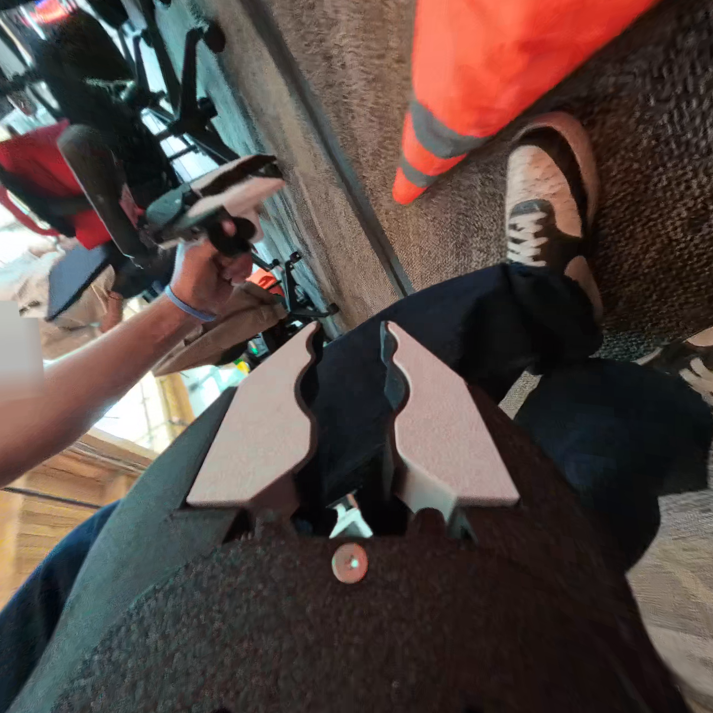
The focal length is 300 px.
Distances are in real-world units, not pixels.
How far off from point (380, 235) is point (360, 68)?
35.0 centimetres

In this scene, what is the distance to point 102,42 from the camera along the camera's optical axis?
3.854ft

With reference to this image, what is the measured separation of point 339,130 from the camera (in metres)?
0.691

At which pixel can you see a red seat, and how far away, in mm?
(31, 166), 844 mm

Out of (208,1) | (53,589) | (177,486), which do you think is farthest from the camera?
(208,1)

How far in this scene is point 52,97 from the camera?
79.7 cm

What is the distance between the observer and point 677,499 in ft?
1.711

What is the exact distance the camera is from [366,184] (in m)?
0.739

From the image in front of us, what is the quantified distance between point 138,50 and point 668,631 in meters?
3.049

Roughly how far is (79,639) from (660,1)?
47.0cm

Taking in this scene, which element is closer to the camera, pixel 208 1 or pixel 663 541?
pixel 663 541

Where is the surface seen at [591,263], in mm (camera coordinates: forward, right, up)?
(404, 318, 126)

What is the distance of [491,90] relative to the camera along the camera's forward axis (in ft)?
0.809

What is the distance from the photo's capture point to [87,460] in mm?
3855

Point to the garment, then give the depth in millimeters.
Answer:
[501,58], 213 millimeters

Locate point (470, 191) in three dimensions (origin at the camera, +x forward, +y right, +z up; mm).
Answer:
(496, 189, 274)

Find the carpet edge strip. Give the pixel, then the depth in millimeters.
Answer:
(347, 173), 779 millimeters

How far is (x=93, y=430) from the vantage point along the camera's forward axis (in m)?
3.764

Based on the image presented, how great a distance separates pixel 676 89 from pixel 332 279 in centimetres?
132.9

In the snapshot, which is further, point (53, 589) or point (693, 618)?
point (693, 618)
